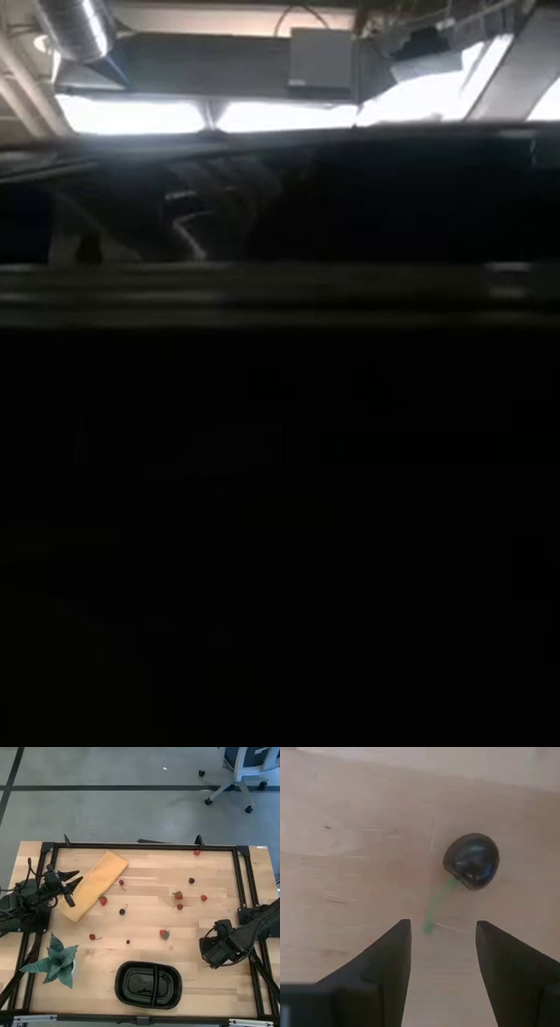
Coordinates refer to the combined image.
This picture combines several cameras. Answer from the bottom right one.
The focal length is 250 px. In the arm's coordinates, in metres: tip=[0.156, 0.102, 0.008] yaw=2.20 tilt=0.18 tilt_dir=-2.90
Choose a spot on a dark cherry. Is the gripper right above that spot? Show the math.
Dark cherry: at (471, 861)
Spot straight below the gripper: (439, 913)
Offset right in the image ≈ 0.013 m
Offset up in the image ≈ 0.029 m
Image right, in the arm's axes = (cos(yaw), sin(yaw)) = (cos(2.20), sin(2.20)) = (-0.589, 0.808)
Image up, in the arm's axes = (-sin(yaw), cos(yaw)) = (-0.808, -0.589)
Move = offset right × image right + offset up × image up = 0.013 × (-0.589, 0.808) + 0.029 × (-0.808, -0.589) = (-0.031, -0.007) m
Target = tip + move = (0.156, 0.102) + (-0.031, -0.007) = (0.125, 0.095) m
Distance to move = √((-0.031)² + (-0.007)²) = 0.032 m
Lined up (within 0.02 m)? 0.032 ≥ 0.02, so no
